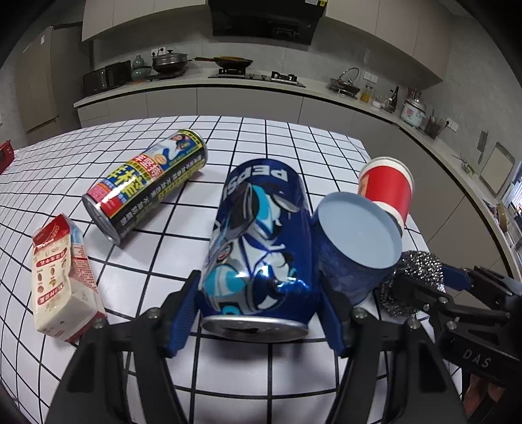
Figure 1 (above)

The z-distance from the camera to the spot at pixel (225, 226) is 10.1 cm.
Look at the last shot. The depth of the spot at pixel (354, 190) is 23.8 cm.
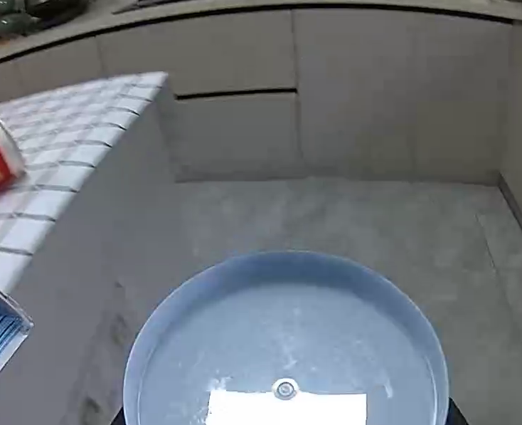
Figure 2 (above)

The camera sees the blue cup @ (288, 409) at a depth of 7.9 cm.
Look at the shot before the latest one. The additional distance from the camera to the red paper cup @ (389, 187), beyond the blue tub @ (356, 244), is 4.4 cm.
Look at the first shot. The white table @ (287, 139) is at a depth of 31.6 cm.
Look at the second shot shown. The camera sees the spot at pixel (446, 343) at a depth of 113.7 cm.
